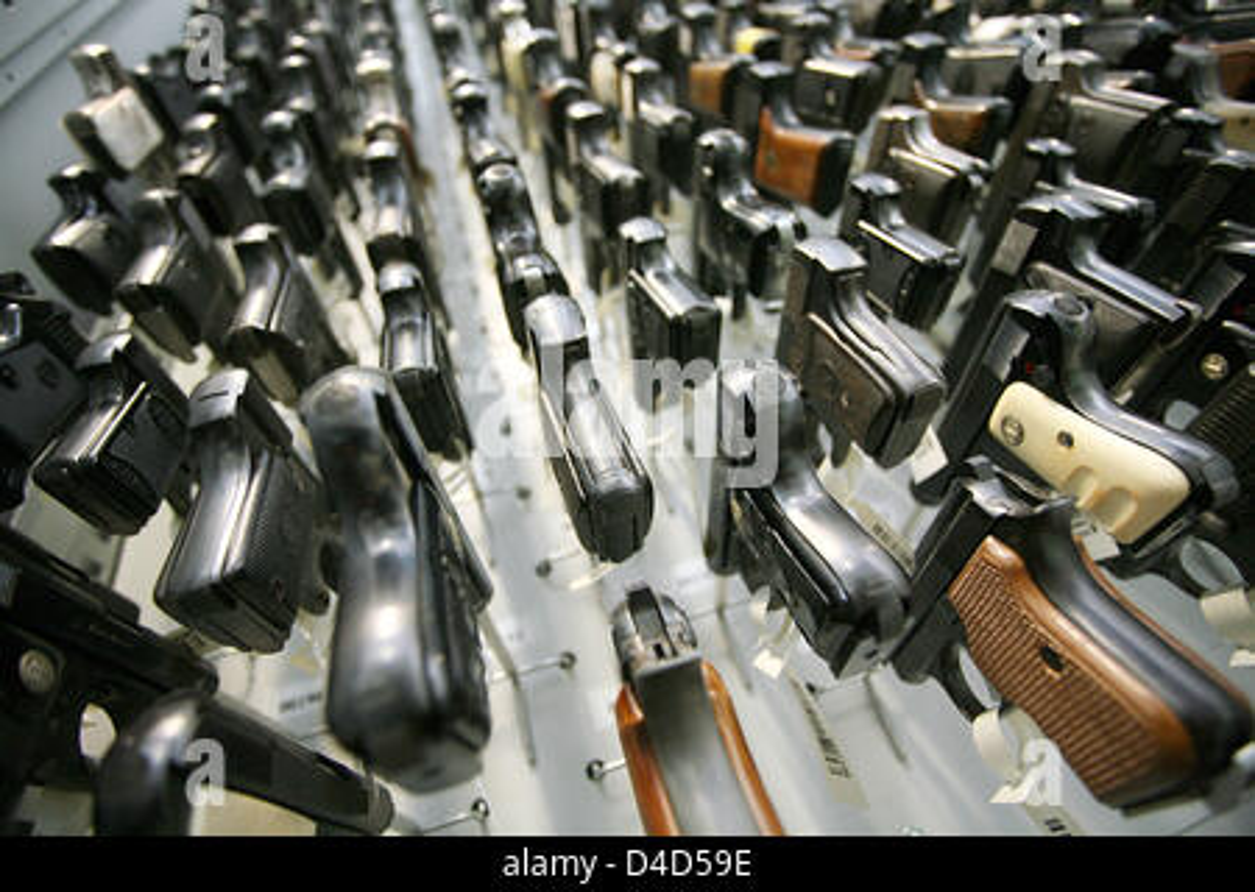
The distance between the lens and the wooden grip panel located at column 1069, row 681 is 168 mm.
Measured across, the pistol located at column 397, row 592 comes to 32 mm.
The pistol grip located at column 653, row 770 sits 164 mm from the camera.
